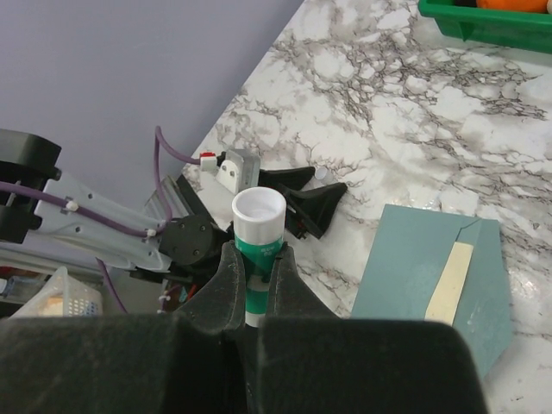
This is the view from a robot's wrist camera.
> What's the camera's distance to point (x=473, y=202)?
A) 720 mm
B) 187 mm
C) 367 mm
C
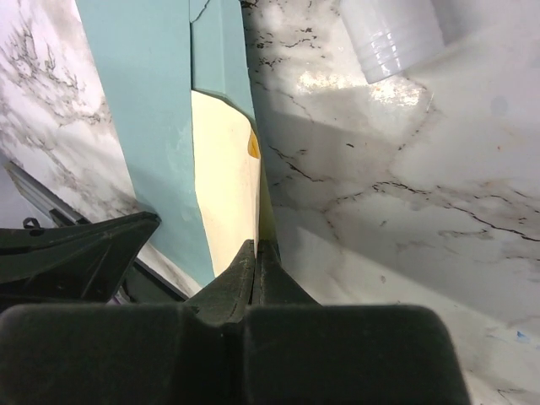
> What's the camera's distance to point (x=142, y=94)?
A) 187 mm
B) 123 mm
A
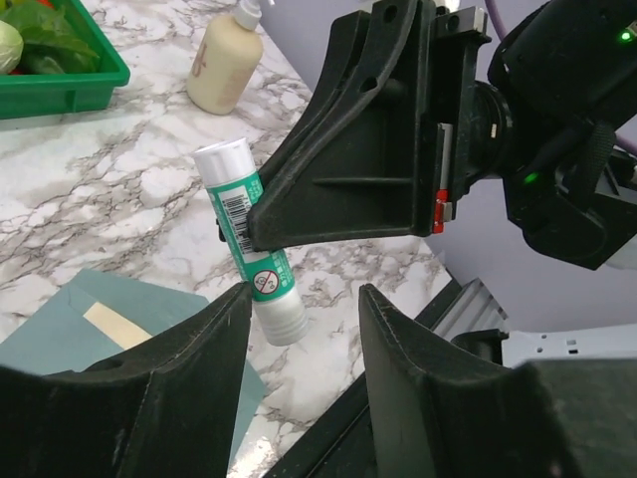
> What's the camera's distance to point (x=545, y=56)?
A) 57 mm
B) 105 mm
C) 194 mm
C
